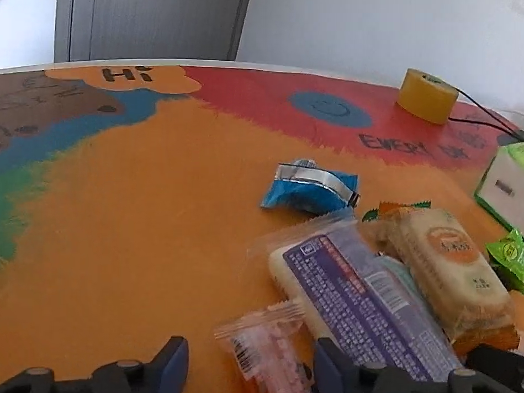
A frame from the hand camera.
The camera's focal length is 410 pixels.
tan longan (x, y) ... No tan longan in this image
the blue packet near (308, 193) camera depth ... 25.0 centimeters
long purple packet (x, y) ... (360, 301)
